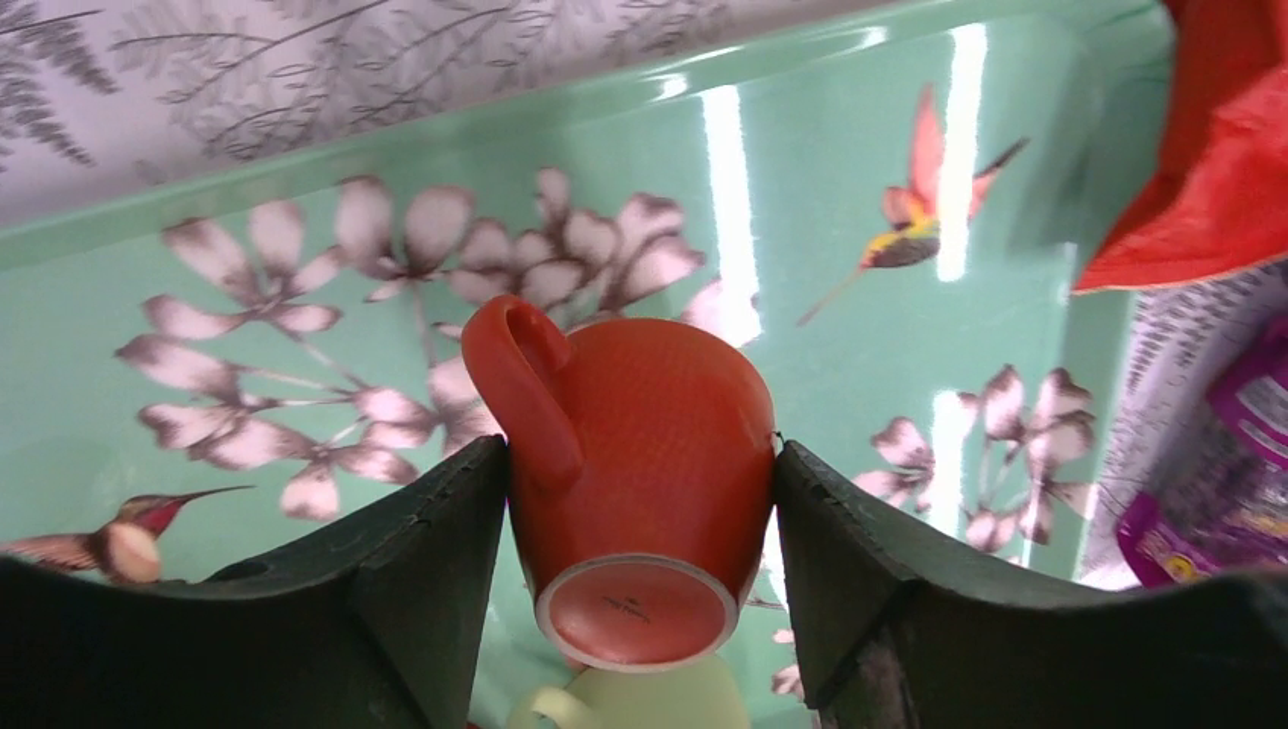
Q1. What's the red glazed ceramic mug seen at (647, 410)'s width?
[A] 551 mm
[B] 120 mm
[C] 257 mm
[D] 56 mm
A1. D

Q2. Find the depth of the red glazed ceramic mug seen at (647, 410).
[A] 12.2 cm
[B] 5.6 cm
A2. A

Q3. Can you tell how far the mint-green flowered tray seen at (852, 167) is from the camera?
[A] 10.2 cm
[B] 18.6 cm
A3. B

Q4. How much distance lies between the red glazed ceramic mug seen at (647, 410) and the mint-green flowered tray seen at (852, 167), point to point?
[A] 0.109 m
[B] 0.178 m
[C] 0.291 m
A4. A

